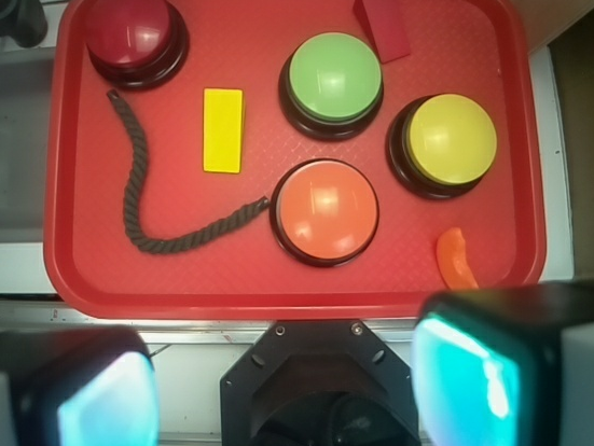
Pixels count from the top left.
Prompt: What's the range from the camera to the yellow wedge? Spell it out.
Response: twenty-eight centimetres

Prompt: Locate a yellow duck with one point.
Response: not in view

Prompt: Distance of the surface at (245, 85) from the lens? Spell it out.
Response: thirty centimetres

Prompt: Find the red tray and give the pixel.
Response: (284, 286)

